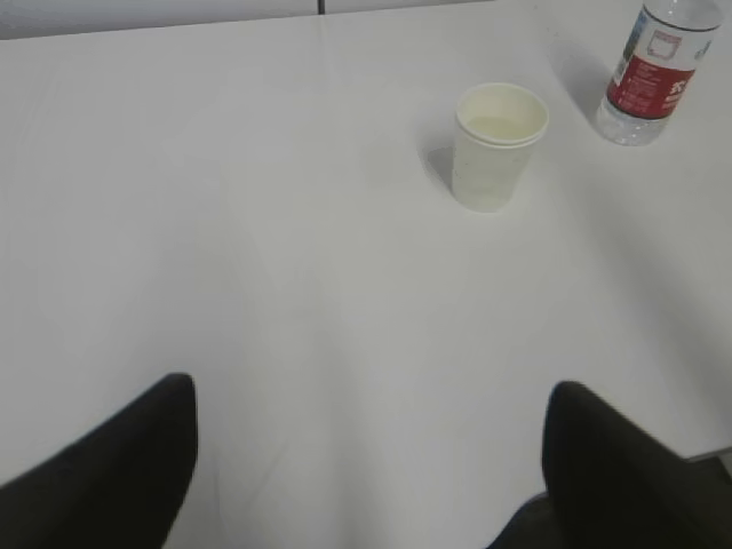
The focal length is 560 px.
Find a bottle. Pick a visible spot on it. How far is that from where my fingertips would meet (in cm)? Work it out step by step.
Where the fingertips would meet: at (376, 403), depth ≈ 12.0 cm
Bottle: at (671, 34), depth ≈ 43.8 cm
Ahead = object depth - fingertip depth = 43.8 - 12.0 = 31.8 cm
Right of the fingertips ≈ 23.4 cm
Down from the fingertips ≈ -20.2 cm
Total distance = √(ahead² + right² + down²) = √(31.8² + 23.4² + (-20.2)²) = 44.3 cm
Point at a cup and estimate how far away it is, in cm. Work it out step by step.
Pixel: (501, 119)
Edge pixels: (458, 200), (518, 85)
Apparent span = √((518 - 458)² + (200 - 85)²) = 130 px
Physical span ≈ 10.0 cm
Depth = focal length · physical span / apparent span = 560 · 10.0 / 130 = 43.1 cm
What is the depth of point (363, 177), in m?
0.495
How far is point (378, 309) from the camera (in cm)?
40.7
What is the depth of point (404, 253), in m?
0.441
